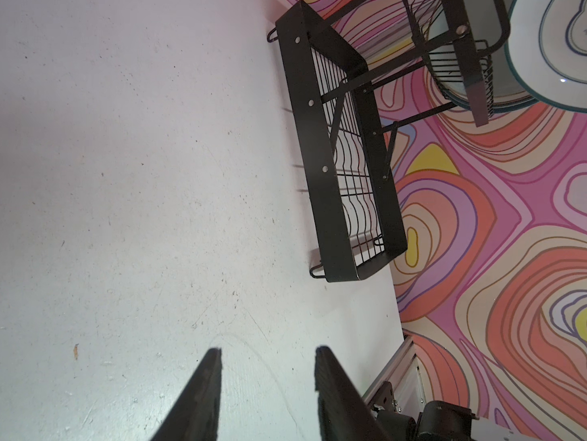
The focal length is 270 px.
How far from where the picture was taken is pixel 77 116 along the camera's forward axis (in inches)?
7.83

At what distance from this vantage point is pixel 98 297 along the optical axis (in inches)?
7.61

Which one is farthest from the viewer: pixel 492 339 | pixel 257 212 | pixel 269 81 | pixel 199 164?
pixel 492 339

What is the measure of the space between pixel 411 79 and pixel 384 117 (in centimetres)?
10.3

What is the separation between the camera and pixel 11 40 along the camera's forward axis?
17.1 centimetres

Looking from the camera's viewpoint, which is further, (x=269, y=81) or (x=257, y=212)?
(x=269, y=81)

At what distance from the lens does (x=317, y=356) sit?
0.097 meters

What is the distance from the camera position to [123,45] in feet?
0.780

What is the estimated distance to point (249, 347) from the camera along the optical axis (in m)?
0.303

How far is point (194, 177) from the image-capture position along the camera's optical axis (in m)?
0.281

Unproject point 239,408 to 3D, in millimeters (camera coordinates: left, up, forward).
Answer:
(57, -178, 279)

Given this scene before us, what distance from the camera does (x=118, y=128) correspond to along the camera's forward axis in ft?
0.734

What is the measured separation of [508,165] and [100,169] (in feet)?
2.400

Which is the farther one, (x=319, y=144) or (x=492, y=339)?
(x=492, y=339)

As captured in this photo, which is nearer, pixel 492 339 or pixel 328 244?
pixel 328 244

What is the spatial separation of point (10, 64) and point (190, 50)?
0.177m

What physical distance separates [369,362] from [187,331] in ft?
1.283

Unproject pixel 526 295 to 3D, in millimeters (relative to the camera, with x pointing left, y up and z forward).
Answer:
(-467, -141, 602)

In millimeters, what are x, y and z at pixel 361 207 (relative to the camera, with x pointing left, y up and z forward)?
(-136, 27, 568)

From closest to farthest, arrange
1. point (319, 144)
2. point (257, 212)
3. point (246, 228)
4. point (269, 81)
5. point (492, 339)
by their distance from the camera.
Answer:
point (246, 228), point (257, 212), point (319, 144), point (269, 81), point (492, 339)

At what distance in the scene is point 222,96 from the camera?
33.3 centimetres

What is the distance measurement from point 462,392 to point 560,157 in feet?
1.670

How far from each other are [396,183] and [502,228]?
23.7cm
